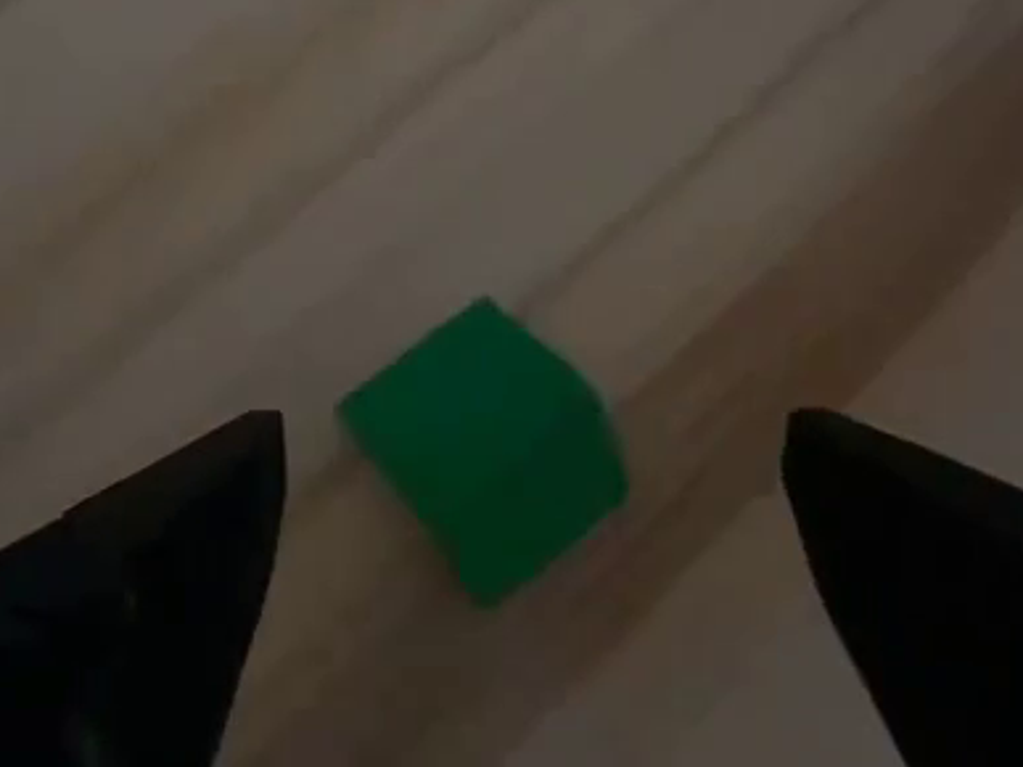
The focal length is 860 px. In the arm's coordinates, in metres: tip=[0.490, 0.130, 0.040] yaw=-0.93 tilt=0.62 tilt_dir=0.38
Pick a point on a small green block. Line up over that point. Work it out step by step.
Small green block: pixel (474, 419)
Going straight down, the gripper lands at: (506, 463)
Offset right in the picture: about -0.005 m
Offset up in the picture: about 0.007 m
Picture right, in the arm's axes = (cos(yaw), sin(yaw)) = (cos(-0.93), sin(-0.93)) = (0.598, -0.802)
Picture up, in the arm's axes = (-sin(yaw), cos(yaw)) = (0.802, 0.598)
Move = offset right * picture right + offset up * picture up = -0.005 * (0.598, -0.802) + 0.007 * (0.802, 0.598) = (0.003, 0.008) m
Target = tip + move = (0.490, 0.130) + (0.003, 0.008) = (0.493, 0.138) m
Length of the move = sqrt(0.003^2 + 0.008^2) = 0.009 m
Already lined up (within 0.02 m)? 0.009 < 0.02, so yes
